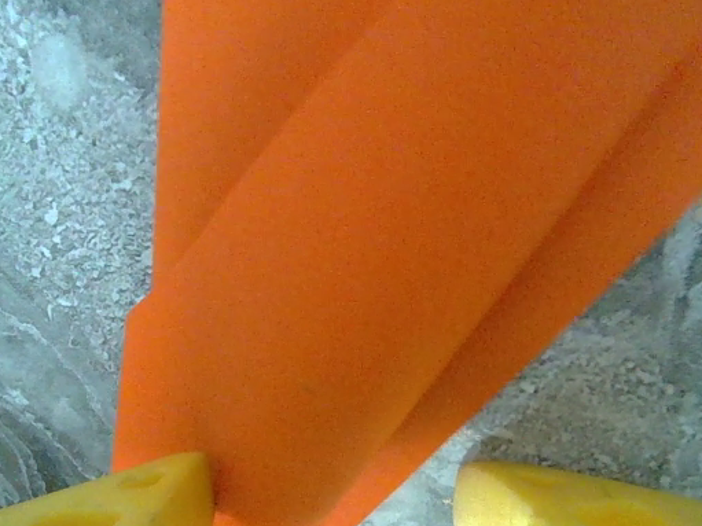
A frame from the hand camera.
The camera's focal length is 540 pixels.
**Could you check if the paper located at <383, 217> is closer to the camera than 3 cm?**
no

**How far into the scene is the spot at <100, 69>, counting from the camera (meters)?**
It's about 0.088 m away.

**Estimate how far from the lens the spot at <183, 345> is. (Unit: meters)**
Depth: 0.092 m.

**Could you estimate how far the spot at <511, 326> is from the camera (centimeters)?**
Somewhere near 7.6 cm.

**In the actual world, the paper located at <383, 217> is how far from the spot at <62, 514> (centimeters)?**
It's about 5.8 cm.

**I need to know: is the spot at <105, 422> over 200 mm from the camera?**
no

